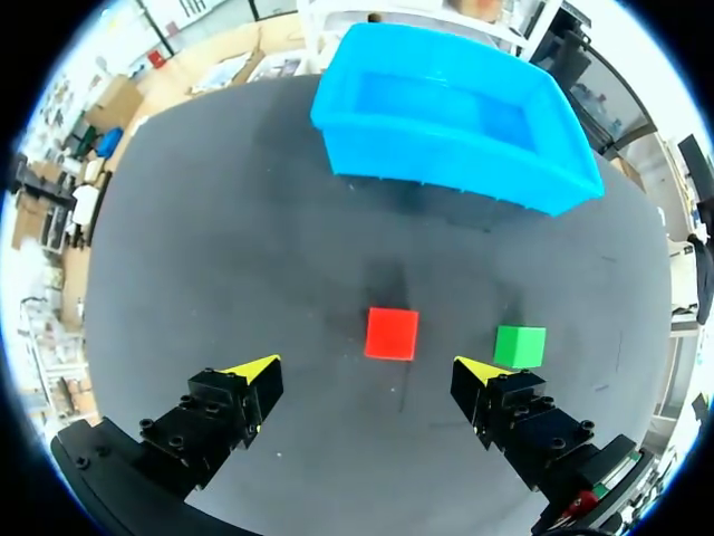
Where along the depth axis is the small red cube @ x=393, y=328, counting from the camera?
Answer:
13.6 centimetres
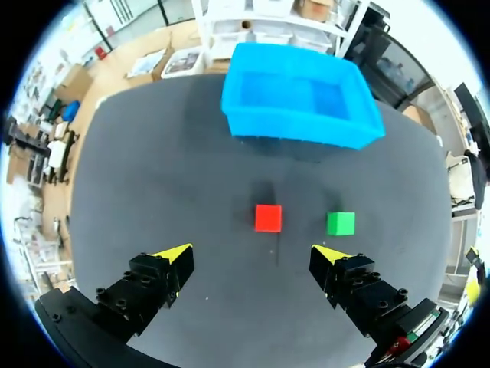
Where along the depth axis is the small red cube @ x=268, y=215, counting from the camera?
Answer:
18.4 centimetres
